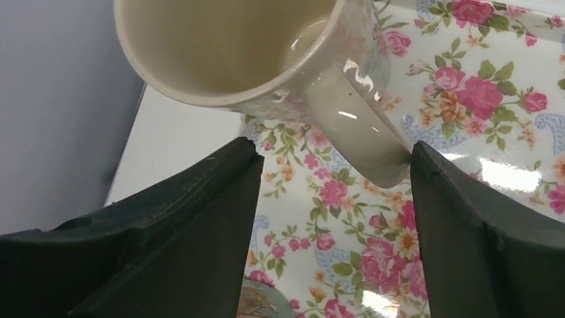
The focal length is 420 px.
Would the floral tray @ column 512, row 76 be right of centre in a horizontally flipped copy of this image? no
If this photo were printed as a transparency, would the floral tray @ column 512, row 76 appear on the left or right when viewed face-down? left
